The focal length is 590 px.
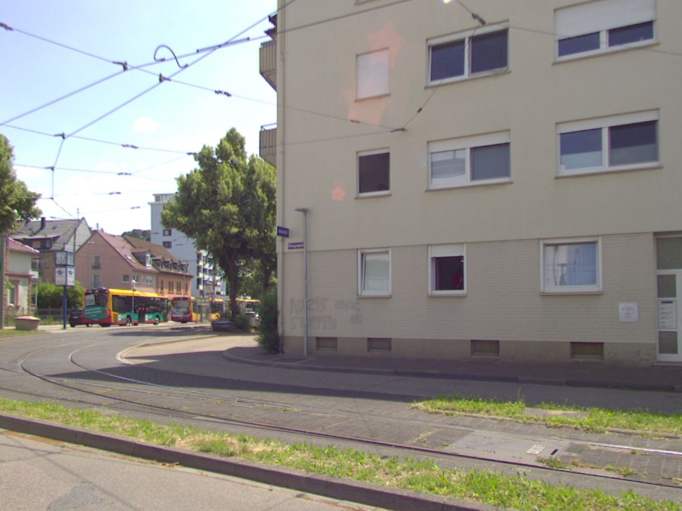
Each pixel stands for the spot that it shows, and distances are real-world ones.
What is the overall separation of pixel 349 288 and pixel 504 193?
5270 millimetres

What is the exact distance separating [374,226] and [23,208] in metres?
22.2

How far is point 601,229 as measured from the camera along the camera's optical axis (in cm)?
1553

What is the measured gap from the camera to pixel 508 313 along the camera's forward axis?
1633 centimetres

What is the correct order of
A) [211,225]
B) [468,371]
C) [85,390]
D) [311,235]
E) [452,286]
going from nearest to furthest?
[85,390], [468,371], [311,235], [452,286], [211,225]

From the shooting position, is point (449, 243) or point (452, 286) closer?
point (449, 243)

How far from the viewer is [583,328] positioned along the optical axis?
1551cm

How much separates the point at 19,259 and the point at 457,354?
5427 centimetres

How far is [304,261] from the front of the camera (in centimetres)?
1884

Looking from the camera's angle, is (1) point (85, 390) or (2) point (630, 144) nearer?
(1) point (85, 390)

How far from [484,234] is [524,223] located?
110 centimetres

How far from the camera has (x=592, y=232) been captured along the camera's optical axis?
15603mm

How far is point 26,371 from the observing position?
14897 millimetres

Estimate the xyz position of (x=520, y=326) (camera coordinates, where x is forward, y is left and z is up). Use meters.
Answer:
(16.17, -4.78, -1.87)

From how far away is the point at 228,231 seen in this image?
38.1 m

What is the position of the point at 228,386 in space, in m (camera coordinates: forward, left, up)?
(11.62, 2.25, -2.55)

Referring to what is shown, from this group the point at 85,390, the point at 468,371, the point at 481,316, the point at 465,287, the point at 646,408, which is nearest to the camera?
the point at 646,408

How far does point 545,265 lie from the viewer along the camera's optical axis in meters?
16.2

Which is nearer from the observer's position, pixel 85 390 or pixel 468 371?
pixel 85 390

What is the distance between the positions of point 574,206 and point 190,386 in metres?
10.7

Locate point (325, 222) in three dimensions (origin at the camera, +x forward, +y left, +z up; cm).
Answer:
(1890, 50, 102)

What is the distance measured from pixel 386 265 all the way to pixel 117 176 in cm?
872

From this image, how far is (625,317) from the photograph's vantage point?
15.1 meters
